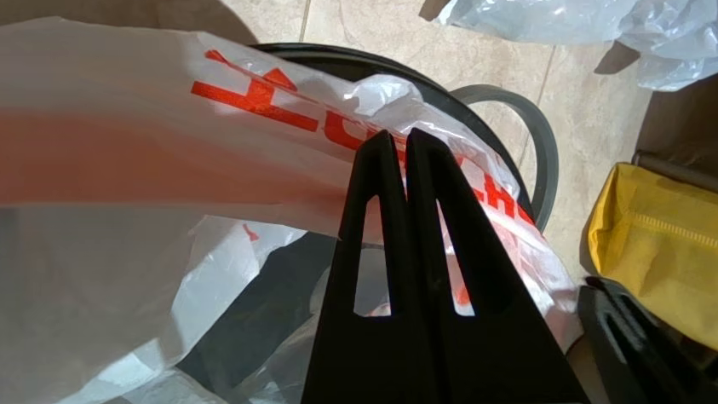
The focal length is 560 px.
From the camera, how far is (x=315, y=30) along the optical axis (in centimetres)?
45.0

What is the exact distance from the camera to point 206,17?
0.403 metres

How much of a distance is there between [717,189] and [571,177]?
0.527ft

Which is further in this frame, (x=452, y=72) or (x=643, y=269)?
(x=643, y=269)

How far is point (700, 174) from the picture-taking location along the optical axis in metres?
0.672

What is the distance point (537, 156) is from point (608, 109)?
0.127 m

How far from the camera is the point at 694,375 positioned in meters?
0.223

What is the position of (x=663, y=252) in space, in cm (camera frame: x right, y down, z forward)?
(36.6, 6.0, 66.9)

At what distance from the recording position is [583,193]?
2.357 feet

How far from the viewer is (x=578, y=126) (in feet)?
2.186

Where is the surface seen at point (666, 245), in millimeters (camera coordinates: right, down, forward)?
(368, 52, 666)

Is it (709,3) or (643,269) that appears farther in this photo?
(643,269)

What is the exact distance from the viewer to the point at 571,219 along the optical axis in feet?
2.385

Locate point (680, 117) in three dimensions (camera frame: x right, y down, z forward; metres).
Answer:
(0.448, -0.118, 0.766)

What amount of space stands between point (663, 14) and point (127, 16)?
484 mm

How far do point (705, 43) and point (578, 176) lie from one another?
0.689 ft

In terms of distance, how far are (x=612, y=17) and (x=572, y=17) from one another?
52 mm

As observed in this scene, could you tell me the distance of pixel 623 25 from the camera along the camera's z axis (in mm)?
555

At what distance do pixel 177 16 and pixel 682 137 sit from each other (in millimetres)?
716

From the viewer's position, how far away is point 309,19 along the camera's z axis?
445 millimetres
